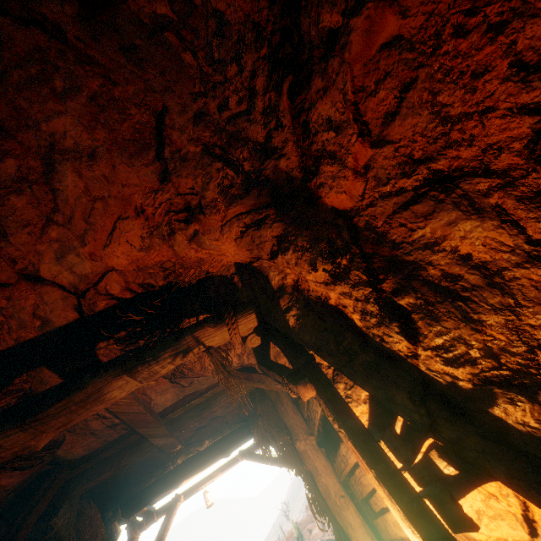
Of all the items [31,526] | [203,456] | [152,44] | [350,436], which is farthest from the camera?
[203,456]

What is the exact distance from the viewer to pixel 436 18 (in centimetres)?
105

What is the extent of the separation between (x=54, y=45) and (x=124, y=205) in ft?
3.65

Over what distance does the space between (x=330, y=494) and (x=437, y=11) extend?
17.8 feet

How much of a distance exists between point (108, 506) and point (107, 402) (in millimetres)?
4649

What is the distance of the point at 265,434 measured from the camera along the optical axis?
605cm

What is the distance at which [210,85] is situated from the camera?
7.29ft

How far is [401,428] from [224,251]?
8.25 feet

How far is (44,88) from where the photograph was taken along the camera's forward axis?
1.84 meters

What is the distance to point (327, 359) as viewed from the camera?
277 centimetres

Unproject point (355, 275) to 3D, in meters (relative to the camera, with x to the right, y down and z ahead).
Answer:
(0.64, 0.04, 2.04)

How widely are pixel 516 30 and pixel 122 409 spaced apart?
458cm

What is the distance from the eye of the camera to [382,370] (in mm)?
2322

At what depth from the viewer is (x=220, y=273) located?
334cm

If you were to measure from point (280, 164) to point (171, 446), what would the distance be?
16.7ft

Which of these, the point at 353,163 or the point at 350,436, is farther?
the point at 350,436

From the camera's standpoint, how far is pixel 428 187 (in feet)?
4.76

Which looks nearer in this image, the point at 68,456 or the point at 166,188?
the point at 166,188

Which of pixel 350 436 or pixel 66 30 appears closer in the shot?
pixel 66 30

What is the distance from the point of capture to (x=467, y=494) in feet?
8.14

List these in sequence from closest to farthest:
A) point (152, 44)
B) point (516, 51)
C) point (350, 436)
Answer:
point (516, 51) < point (152, 44) < point (350, 436)

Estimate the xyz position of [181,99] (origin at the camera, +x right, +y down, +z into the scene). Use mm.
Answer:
(-737, -1414, 2234)

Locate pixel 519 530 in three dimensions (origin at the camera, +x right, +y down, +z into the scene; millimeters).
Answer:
(2101, 2194, 2283)
